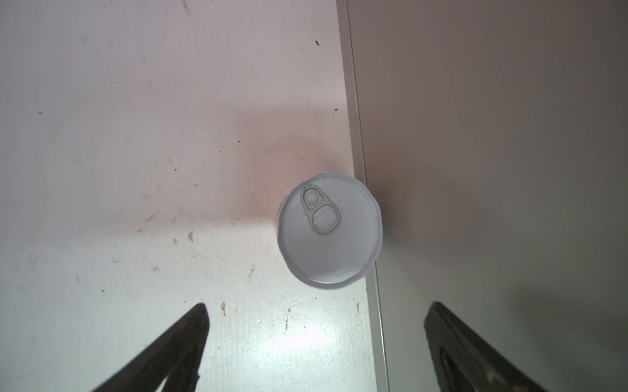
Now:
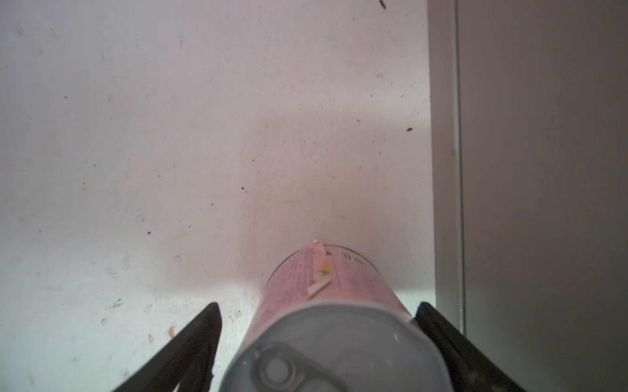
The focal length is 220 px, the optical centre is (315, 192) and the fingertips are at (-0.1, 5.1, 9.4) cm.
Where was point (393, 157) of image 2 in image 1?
[328, 124]
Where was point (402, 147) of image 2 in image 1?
[332, 119]
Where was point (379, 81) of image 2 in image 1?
[317, 83]
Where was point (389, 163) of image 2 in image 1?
[326, 127]
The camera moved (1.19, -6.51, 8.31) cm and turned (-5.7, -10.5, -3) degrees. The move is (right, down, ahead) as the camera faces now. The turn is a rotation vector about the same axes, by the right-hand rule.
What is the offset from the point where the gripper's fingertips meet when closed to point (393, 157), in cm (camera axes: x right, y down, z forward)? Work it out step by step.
Same point in image 1: (328, 124)
Lens distortion: small, but non-square pixels can throw off triangulation
Depth: about 12.6 cm
Right of the camera = (x - centre x) * depth / focal length = (393 - 315) * 12.6 / 220 = 4.5 cm
Down from the camera = (y - centre y) * depth / focal length = (157 - 192) * 12.6 / 220 = -2.0 cm
Offset = (right, down, depth) - fingertips = (4.5, -2.0, 12.6) - (-0.1, 5.1, 9.4) = (4.6, -7.1, 3.2) cm
Between the fingers? no
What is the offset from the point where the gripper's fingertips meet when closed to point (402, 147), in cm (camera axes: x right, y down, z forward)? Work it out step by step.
Same point in image 1: (332, 119)
Lens distortion: small, but non-square pixels can throw off triangulation
Depth: about 12.6 cm
Right of the camera: about 4.9 cm
Down from the camera: about -2.4 cm
Offset = (right, down, depth) - fingertips = (4.9, -2.4, 12.6) - (-0.1, 5.1, 9.4) = (5.0, -7.5, 3.2) cm
Between the fingers? no
